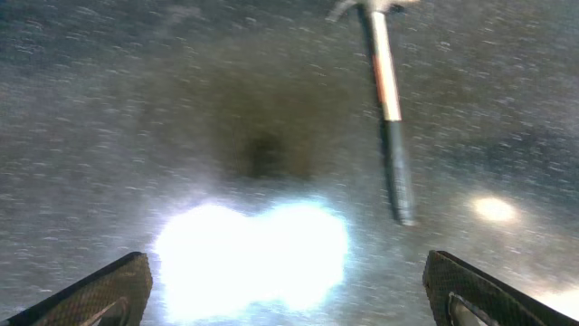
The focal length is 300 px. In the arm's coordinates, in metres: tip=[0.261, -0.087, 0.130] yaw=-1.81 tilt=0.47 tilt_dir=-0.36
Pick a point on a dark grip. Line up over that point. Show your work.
Dark grip: at (396, 157)
Where the gripper would land: (279, 202)
Gap right in the image ≈ 0.088 m
Gap up in the image ≈ 0.036 m
Image right, in the arm's axes = (cos(yaw), sin(yaw)) = (cos(-1.81), sin(-1.81)) = (-0.237, -0.972)
Image up, in the arm's axes = (-sin(yaw), cos(yaw)) = (0.972, -0.237)
Move = gap right * image right + gap up * image up = 0.088 * (-0.237, -0.972) + 0.036 * (0.972, -0.237) = (0.014, -0.094) m
New position = tip + move = (0.261, -0.087) + (0.014, -0.094) = (0.275, -0.181) m
Distance to move = sqrt(0.014^2 + (-0.094)^2) = 0.095 m
Lined up before moving (within 0.02 m)? 0.095 >= 0.02, so no
